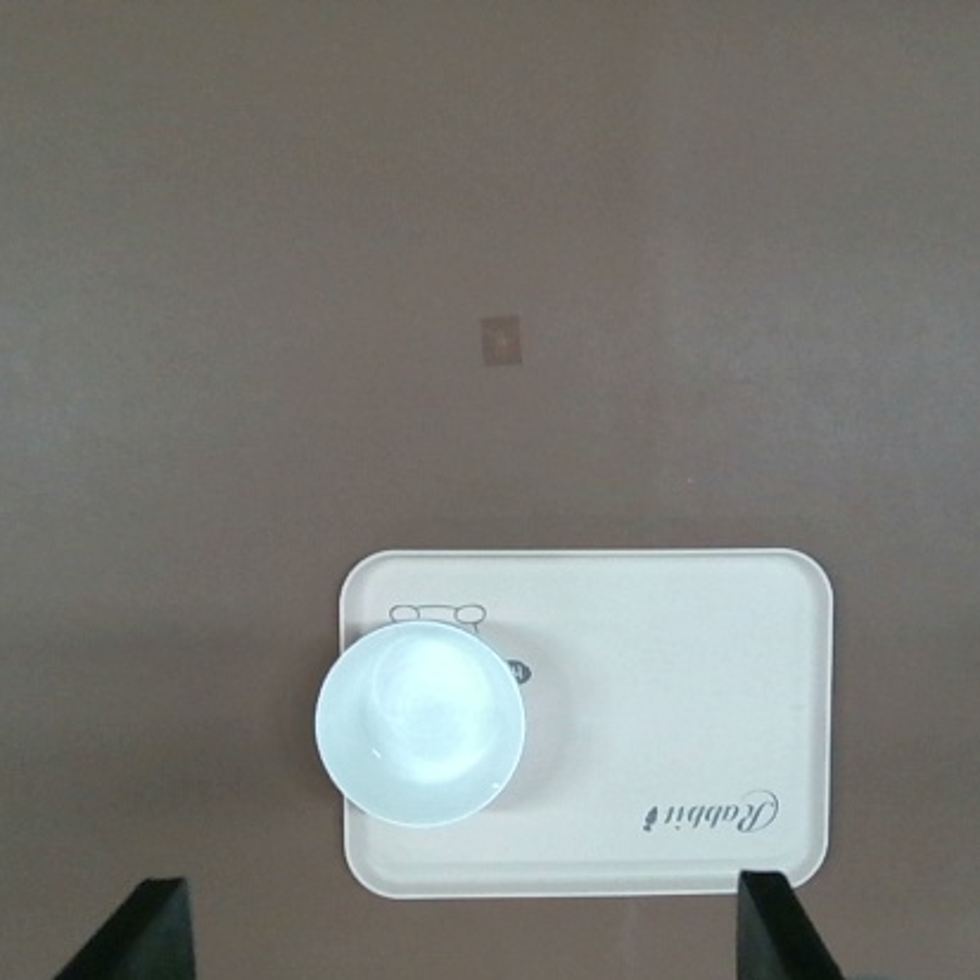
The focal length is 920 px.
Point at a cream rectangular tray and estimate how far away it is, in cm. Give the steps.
Location: (675, 665)
Opposite edges: (586, 551), (586, 893)
Size in the image = 893 - 551 = 342 px
Physical size ≈ 21.9 cm
Depth = focal length * physical size / size in the image = 920 * 21.9 / 342 = 58.9 cm
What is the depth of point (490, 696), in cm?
55.6
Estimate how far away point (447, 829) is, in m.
0.583
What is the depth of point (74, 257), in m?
0.557
